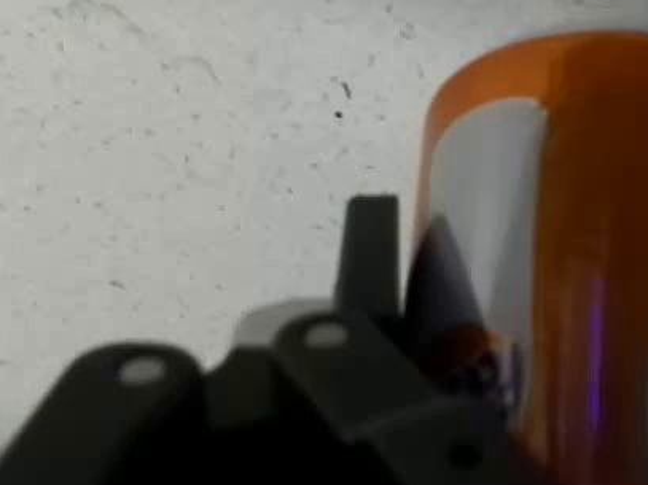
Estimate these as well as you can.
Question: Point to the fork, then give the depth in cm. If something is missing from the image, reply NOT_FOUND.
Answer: NOT_FOUND

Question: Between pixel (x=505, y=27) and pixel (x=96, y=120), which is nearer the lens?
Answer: pixel (x=505, y=27)

